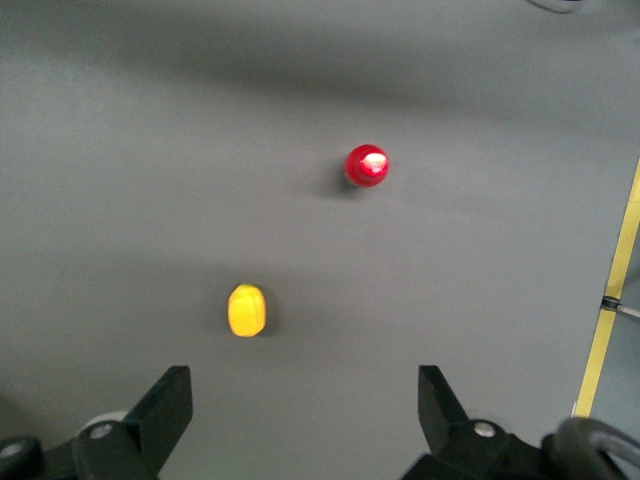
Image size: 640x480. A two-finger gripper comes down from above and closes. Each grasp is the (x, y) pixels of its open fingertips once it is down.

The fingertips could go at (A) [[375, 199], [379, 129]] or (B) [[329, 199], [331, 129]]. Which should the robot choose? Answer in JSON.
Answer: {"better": "A", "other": "misses"}

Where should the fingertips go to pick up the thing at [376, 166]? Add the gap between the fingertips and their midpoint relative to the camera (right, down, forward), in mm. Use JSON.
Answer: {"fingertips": [[370, 133], [372, 195]], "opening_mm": 68, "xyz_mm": [52, -84, 430]}

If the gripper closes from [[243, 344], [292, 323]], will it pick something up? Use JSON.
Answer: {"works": false, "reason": "slips"}

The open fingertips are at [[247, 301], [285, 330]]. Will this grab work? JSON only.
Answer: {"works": false, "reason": "finger_hits_object"}

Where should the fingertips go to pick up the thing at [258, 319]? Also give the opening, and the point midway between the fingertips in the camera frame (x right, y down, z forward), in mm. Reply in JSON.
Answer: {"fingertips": [[226, 308], [272, 306]], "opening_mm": 70, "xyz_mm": [-114, 102, 583]}

